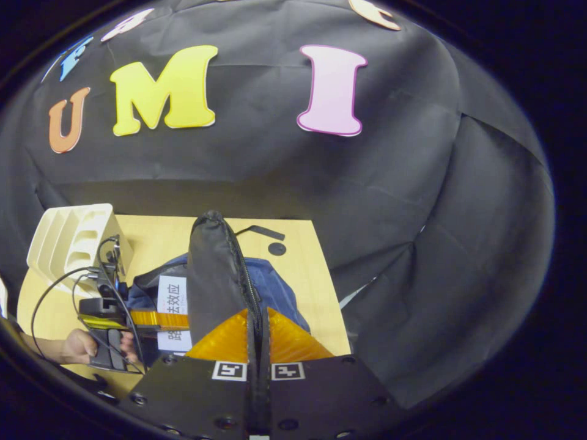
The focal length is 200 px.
As the crow flies, the table at pixel x=309, y=293 to the spot at pixel x=335, y=327 is thirteen centimetres.
The table at pixel x=309, y=293 appears at a camera distance of fifty-two centimetres.
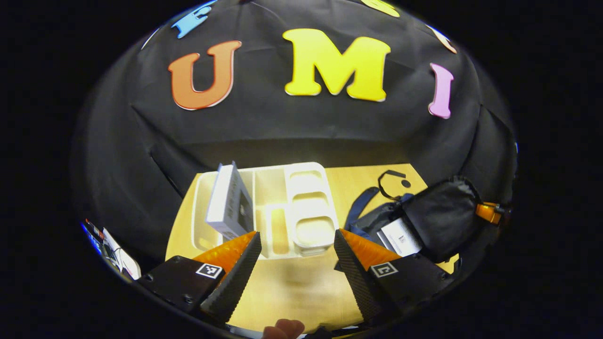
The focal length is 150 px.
As the crow flies, the spot at pixel x=240, y=262 to the spot at pixel x=295, y=138 is forty-nine centimetres.
The spot at pixel x=393, y=76 appears at a camera distance of thirty-three centimetres.
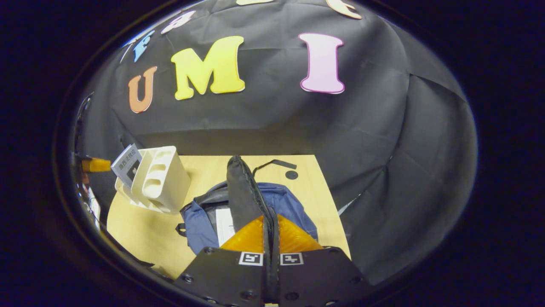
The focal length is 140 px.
As the crow flies, the bag at pixel x=285, y=204 to the white book at pixel x=223, y=226 is twenty-three centimetres.
The bookshelf at pixel x=159, y=179 appears at a camera distance of forty centimetres.
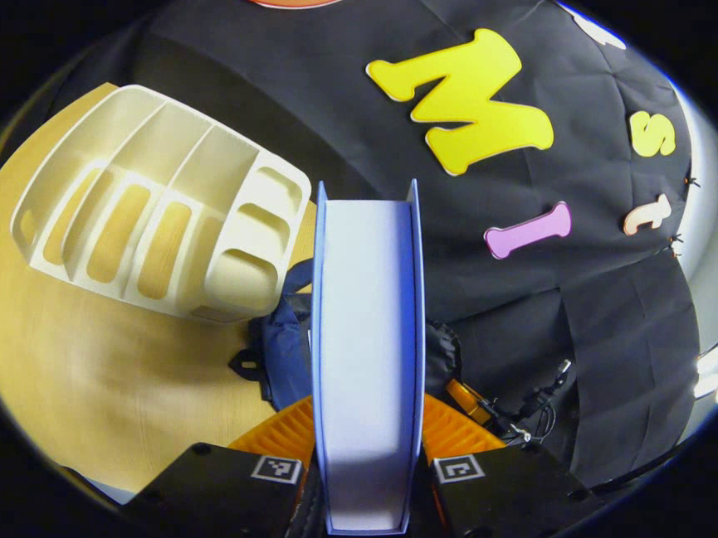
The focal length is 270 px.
As the crow flies, the cream bookshelf at pixel x=157, y=220 to the blue-covered book at pixel x=368, y=353 is forty-one centimetres.
The blue-covered book at pixel x=368, y=353 appears at a camera distance of ten centimetres.
